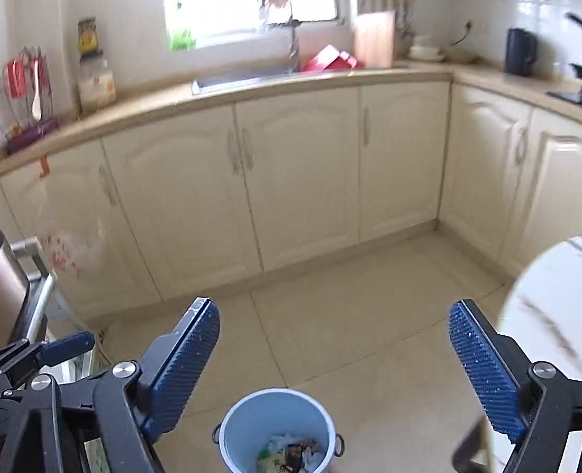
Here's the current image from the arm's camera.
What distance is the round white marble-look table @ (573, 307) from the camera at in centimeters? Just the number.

23.8

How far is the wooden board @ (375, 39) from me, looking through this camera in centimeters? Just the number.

119.5

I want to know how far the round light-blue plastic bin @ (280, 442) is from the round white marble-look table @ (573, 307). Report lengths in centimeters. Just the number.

81.6

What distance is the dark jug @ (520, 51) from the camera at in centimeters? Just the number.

107.8

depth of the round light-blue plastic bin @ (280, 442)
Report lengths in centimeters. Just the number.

79.0

